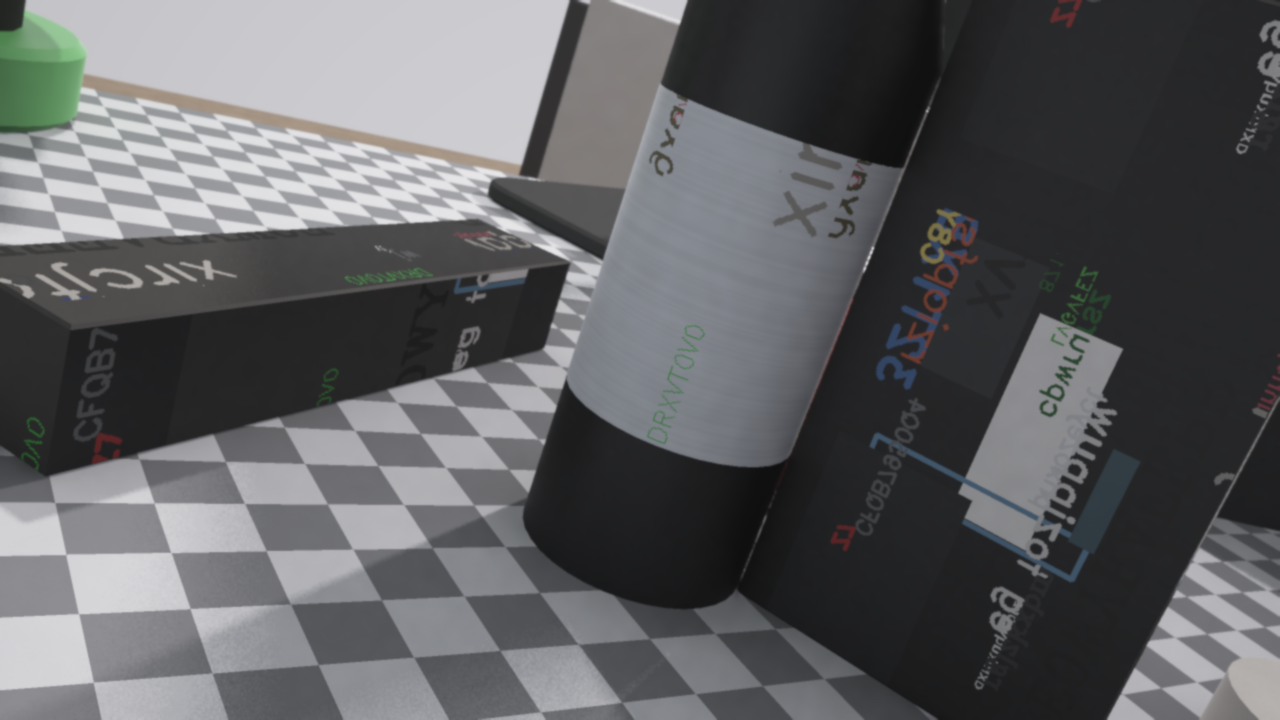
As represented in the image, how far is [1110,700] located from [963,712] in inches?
1.31

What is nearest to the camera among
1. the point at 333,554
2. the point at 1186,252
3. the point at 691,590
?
the point at 1186,252

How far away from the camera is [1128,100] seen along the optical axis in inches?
9.07

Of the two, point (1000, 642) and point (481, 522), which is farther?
point (481, 522)

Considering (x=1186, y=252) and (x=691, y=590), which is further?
(x=691, y=590)

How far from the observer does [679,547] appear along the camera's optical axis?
0.268 m

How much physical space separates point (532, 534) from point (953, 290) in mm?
118

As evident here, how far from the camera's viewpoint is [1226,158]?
22.2 centimetres

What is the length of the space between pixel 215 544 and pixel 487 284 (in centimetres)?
14.7

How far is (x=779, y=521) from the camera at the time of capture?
28.3cm

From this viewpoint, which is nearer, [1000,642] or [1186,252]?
[1186,252]

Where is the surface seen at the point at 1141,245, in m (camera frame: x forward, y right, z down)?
(0.231, 0.103, -0.023)

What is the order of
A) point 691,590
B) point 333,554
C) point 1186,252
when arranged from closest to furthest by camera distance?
point 1186,252 → point 333,554 → point 691,590

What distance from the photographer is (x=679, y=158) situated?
0.247 metres

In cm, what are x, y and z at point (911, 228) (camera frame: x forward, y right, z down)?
(25.8, 6.2, -3.0)

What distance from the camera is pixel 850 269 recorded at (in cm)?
25.7

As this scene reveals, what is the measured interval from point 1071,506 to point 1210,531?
0.913ft

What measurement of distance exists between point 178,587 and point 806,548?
144 mm

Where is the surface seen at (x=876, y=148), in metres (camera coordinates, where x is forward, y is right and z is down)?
(0.243, 0.051, -0.045)

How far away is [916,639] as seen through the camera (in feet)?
0.873

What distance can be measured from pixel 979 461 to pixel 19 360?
0.209m

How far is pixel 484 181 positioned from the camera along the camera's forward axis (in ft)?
2.187

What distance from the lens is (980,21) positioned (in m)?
0.245
